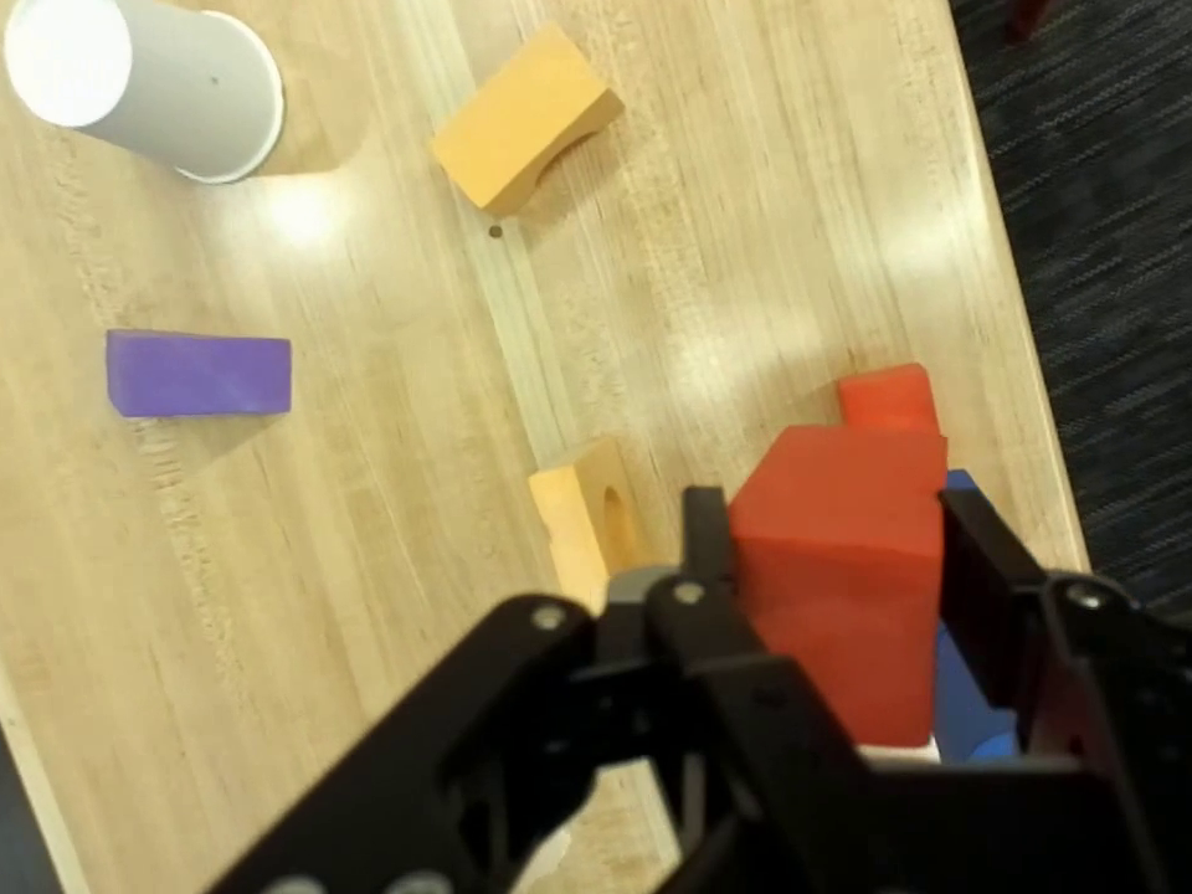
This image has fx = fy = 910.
Q: If a hook dragged the purple wedge-shaped block seen at column 180, row 374 horizontally until it lined up with the picture's centre, would it move right or left?
Options: right | left
A: right
Q: If I push the purple wedge-shaped block seen at column 180, row 374 from its left side, will it move toward the centre or away from the centre of the photo?
Options: away from the centre | toward the centre
A: toward the centre
